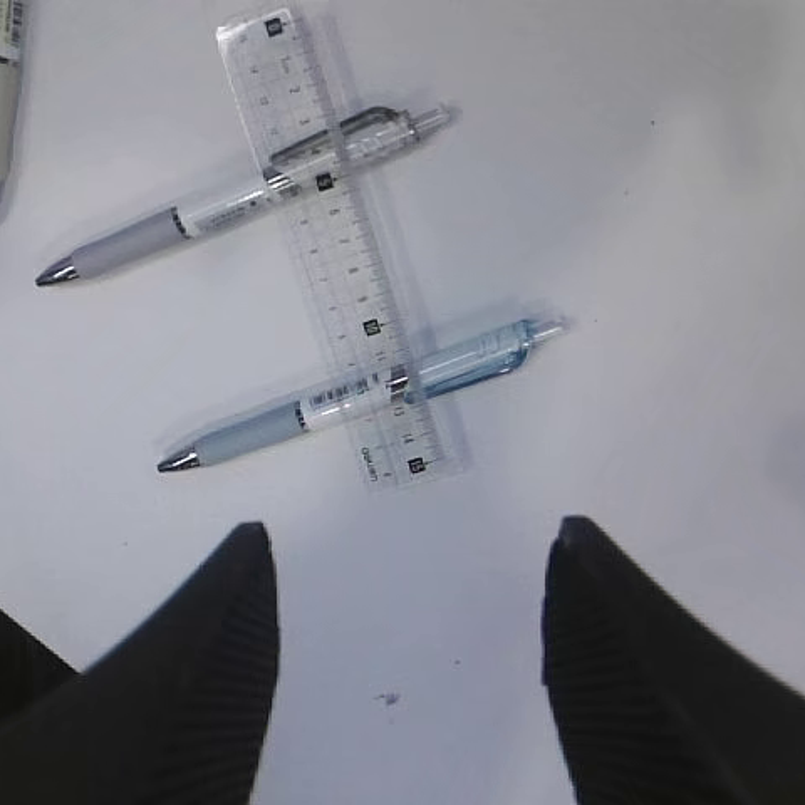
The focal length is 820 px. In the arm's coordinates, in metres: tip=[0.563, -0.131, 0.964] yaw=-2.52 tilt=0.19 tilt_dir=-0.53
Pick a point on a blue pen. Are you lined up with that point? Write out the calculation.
Blue pen: pixel (488, 356)
Where the gripper would land: (434, 323)
Error right in the image ≈ 0.018 m
Error up in the image ≈ -0.009 m
Image right, in the arm's axes = (cos(yaw), sin(yaw)) = (cos(-2.52), sin(-2.52)) = (-0.813, -0.582)
Image up, in the arm's axes = (-sin(yaw), cos(yaw)) = (0.582, -0.813)
Move = error right · image right + error up · image up = 0.018 · (-0.813, -0.582) + (-0.009) · (0.582, -0.813) = (-0.020, -0.003) m
New position = tip + move = (0.563, -0.131) + (-0.020, -0.003) = (0.543, -0.134) m
Length of the move = √((-0.020)² + (-0.003)²) = 0.02022 m
Lined up (within 0.02 m)? 0.02022 ≥ 0.02, so no
